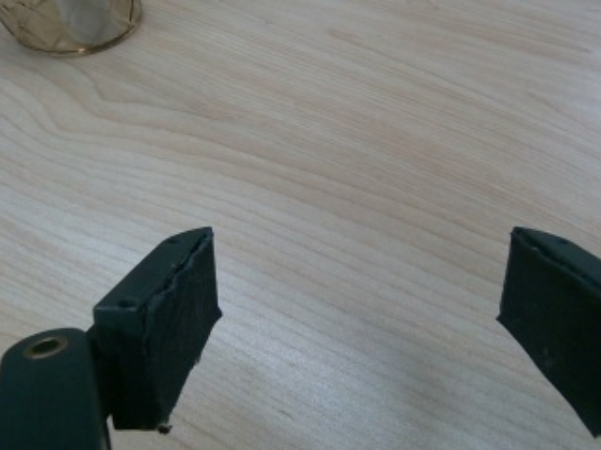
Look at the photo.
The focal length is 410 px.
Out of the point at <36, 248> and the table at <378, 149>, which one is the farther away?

table at <378, 149>

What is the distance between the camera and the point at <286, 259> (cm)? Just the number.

15.5

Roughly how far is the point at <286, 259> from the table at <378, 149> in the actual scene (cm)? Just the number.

7.0

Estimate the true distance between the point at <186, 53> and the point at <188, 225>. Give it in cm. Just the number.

11.3

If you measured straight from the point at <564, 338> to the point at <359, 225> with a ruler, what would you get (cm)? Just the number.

9.5

